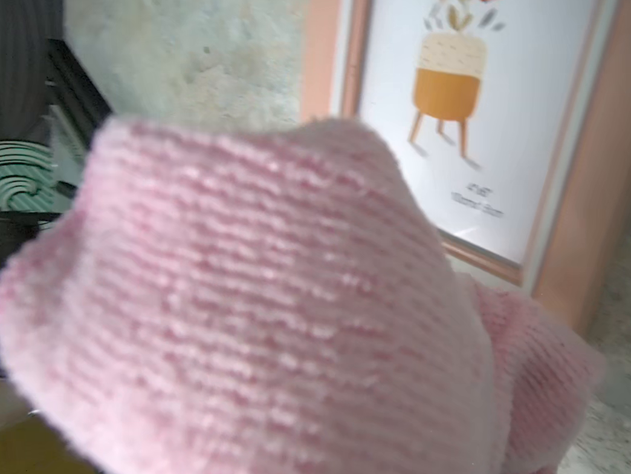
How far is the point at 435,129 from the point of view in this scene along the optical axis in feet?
0.492

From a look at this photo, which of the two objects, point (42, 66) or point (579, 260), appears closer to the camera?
point (579, 260)

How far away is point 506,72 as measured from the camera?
5.02 inches

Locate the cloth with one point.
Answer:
(240, 352)

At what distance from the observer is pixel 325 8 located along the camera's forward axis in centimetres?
18.3

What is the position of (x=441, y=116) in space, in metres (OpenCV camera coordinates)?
(0.048, -0.042, 0.148)

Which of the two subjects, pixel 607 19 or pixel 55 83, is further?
pixel 55 83

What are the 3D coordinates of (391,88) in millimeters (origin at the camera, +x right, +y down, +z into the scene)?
(31, -55, 162)

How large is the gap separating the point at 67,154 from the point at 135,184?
1.674 feet

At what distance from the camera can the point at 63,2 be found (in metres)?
0.501

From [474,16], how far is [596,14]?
0.040 meters

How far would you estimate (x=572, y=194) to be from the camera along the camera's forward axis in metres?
0.117

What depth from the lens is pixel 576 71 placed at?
0.111 metres

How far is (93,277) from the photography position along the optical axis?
2.58 inches

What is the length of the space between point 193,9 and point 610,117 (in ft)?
0.818

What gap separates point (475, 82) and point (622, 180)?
0.058 metres

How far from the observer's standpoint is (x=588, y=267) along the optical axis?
4.53 inches

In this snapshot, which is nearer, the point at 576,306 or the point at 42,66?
the point at 576,306
